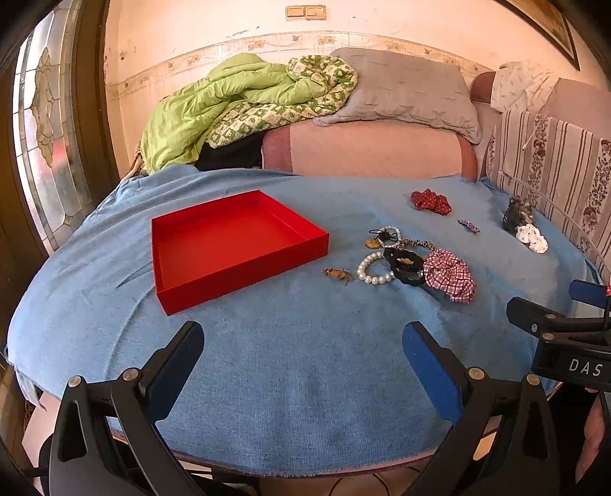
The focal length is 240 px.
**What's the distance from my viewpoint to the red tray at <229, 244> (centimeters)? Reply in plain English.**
The depth at the red tray at <229, 244> is 36.1 cm.

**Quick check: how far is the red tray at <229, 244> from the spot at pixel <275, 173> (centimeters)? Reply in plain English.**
Between the red tray at <229, 244> and the spot at pixel <275, 173>, the distance is 41.6 cm.

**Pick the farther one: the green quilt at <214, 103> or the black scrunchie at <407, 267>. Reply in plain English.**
Ranking the green quilt at <214, 103> and the black scrunchie at <407, 267> by depth, the farther comes out as the green quilt.

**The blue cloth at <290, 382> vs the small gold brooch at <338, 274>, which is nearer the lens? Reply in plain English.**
Of the two, the blue cloth at <290, 382> and the small gold brooch at <338, 274>, the one nearest the camera is the blue cloth.

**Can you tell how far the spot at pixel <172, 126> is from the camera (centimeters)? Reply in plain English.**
In this image, the depth of the spot at pixel <172, 126> is roughly 64.3 cm.

